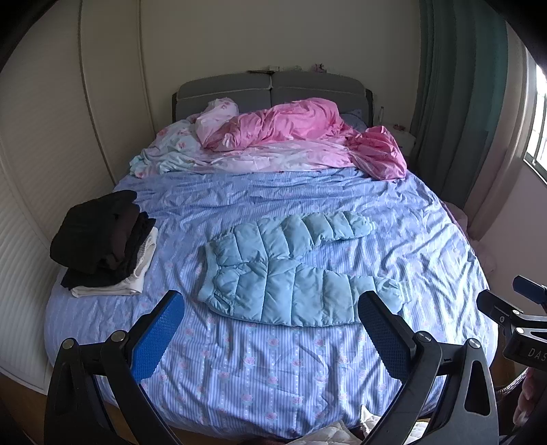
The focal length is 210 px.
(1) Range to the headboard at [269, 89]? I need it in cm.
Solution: 156.2 cm
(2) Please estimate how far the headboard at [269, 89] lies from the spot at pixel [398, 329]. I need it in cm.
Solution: 198.6 cm
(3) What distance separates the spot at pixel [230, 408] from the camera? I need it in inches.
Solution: 12.5 in
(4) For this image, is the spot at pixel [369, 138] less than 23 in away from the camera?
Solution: No
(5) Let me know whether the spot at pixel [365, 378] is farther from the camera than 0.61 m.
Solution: No
